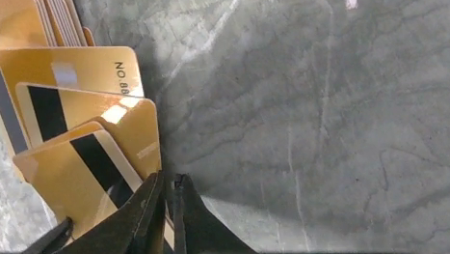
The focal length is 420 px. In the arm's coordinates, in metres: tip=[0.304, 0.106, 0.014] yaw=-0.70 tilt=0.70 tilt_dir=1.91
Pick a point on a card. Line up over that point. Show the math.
Card: pixel (56, 108)
Spot straight below the gripper: (177, 173)
Error right in the image ≈ -0.042 m
Error up in the image ≈ 0.021 m
Image right, in the arm's axes = (cos(yaw), sin(yaw)) = (cos(-0.70), sin(-0.70)) = (0.765, -0.644)
Image up, in the arm's axes = (-sin(yaw), cos(yaw)) = (0.644, 0.765)
Move = error right * image right + error up * image up = -0.042 * (0.765, -0.644) + 0.021 * (0.644, 0.765) = (-0.019, 0.043) m
Target = tip + move = (0.304, 0.106) + (-0.019, 0.043) = (0.285, 0.149) m
Distance to move = sqrt((-0.019)^2 + 0.043^2) = 0.047 m
Lined up before moving (within 0.02 m)? 0.047 >= 0.02, so no
